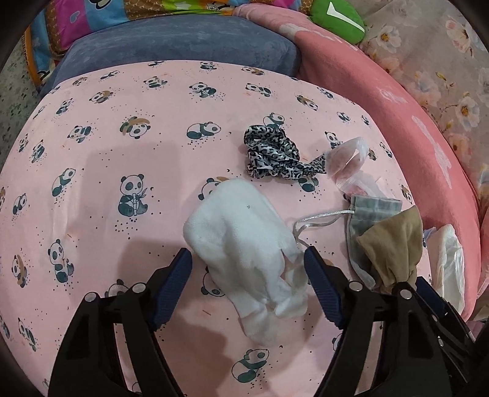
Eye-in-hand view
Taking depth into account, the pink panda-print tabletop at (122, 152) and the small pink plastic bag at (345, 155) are 20.2 centimeters apart.
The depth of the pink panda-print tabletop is 13.4 centimeters.
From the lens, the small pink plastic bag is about 15.6 centimeters away.
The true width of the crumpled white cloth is 6.0 centimeters.
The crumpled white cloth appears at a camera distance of 10.1 centimeters.
